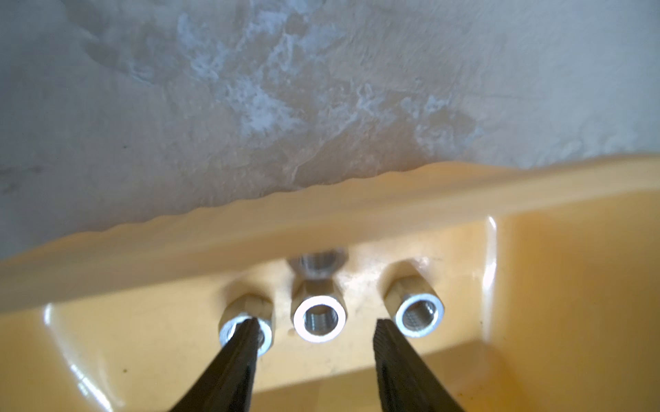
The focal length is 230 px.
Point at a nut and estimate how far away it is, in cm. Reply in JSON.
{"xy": [317, 302], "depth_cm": 10.1}
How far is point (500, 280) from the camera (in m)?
0.12
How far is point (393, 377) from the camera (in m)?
0.08
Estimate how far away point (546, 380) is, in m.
0.11
